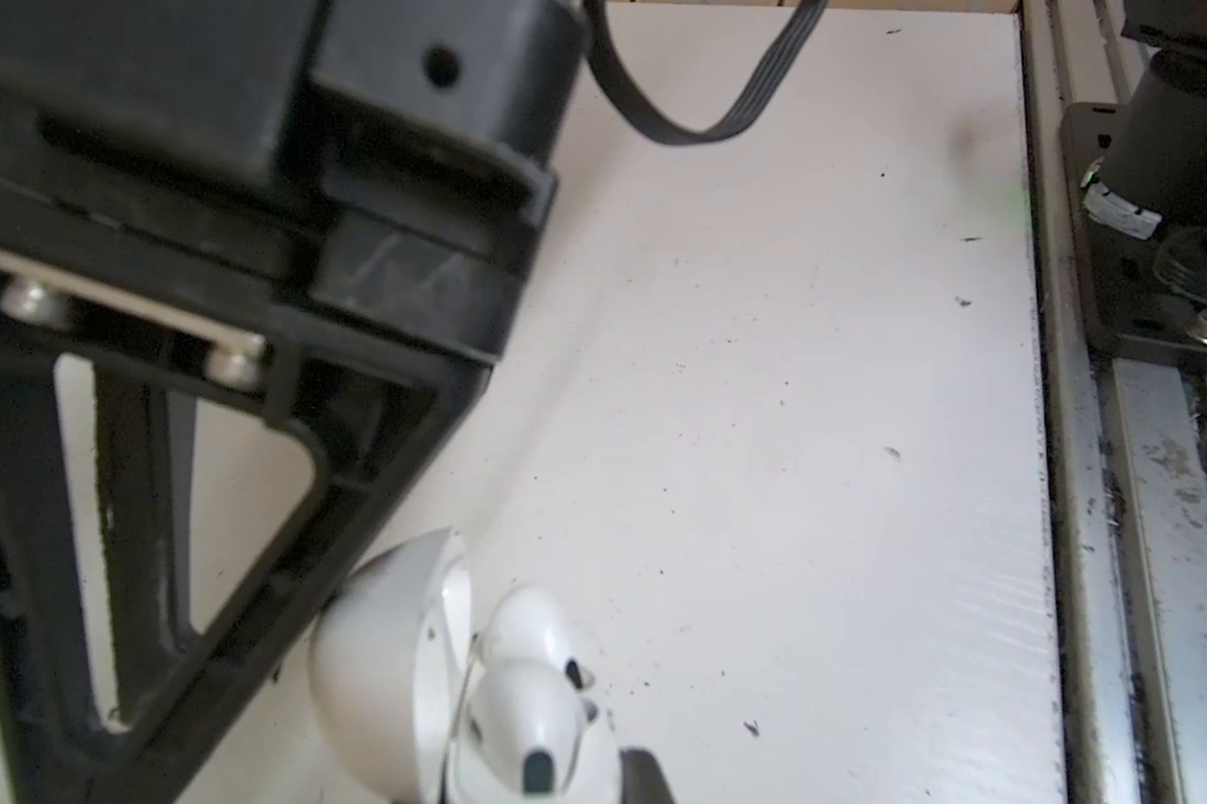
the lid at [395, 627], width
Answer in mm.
19 millimetres

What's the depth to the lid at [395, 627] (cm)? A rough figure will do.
8 centimetres

